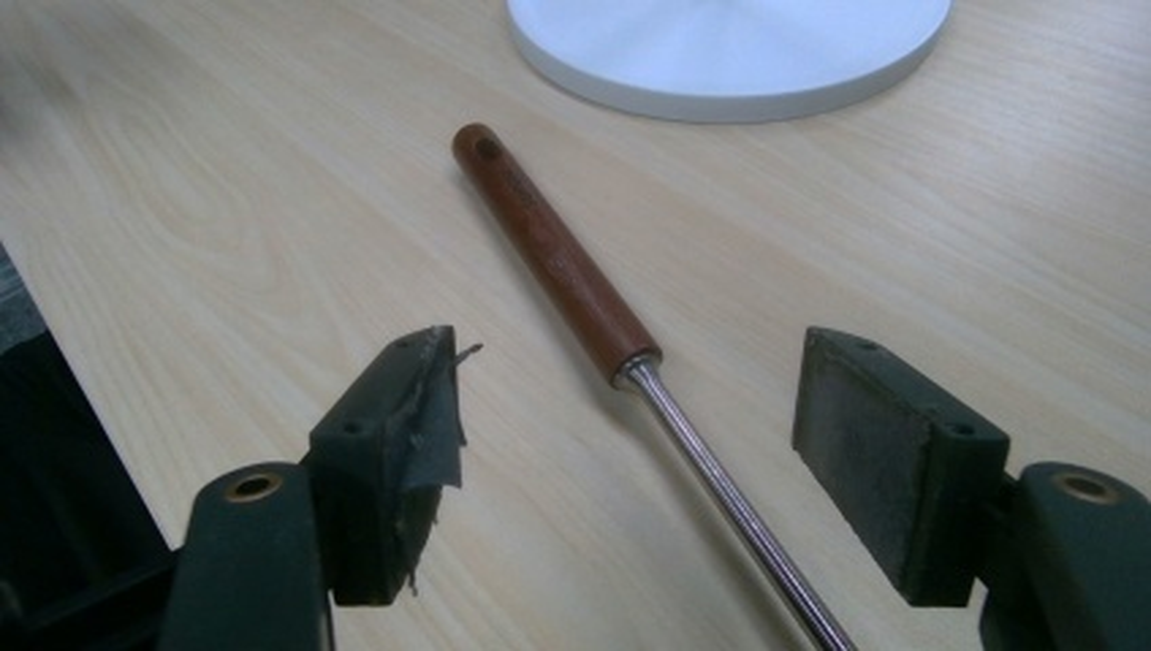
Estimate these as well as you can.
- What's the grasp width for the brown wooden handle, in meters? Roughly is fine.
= 0.02
